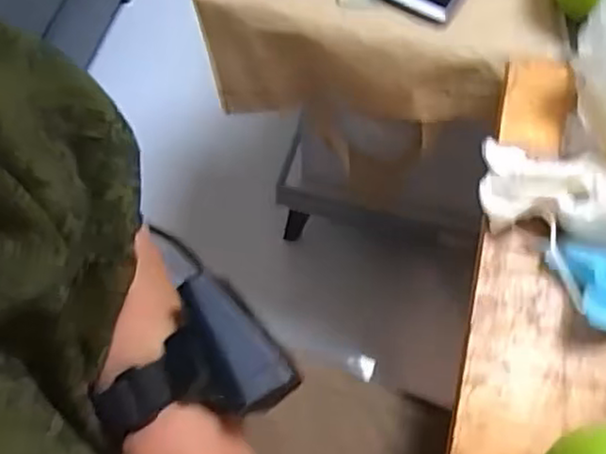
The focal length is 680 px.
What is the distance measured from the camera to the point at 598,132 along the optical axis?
0.47 m

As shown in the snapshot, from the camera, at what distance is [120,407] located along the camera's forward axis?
32.4 centimetres

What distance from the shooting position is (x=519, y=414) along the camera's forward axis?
16.20 inches

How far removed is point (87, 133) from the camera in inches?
13.50

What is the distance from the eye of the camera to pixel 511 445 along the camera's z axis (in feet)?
1.32

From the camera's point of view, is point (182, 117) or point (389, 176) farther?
point (182, 117)

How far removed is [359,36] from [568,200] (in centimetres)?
23.1

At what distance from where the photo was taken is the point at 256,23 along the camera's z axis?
1.933 feet

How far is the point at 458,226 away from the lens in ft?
2.88

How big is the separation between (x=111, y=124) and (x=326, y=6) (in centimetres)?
29.8

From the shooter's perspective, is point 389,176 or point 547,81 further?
point 389,176

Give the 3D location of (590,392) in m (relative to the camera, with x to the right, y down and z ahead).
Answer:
(0.176, 0.101, 0.415)

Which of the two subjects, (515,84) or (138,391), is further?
(515,84)

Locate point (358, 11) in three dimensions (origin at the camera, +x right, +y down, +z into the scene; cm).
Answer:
(4.7, -18.5, 58.3)

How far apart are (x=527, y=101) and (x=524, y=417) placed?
0.24 metres

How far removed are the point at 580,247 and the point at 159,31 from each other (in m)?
1.06

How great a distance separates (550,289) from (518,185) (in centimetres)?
7.2

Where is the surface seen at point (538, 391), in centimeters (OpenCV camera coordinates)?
(14.5, 10.1, 41.8)

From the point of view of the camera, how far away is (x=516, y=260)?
45.8 cm

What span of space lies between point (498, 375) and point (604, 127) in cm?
19.0

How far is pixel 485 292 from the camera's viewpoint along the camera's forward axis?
0.45 metres

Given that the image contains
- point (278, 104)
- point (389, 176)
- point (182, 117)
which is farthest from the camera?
point (182, 117)

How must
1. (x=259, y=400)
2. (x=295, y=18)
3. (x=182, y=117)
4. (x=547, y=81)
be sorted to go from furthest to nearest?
(x=182, y=117) > (x=295, y=18) > (x=547, y=81) > (x=259, y=400)
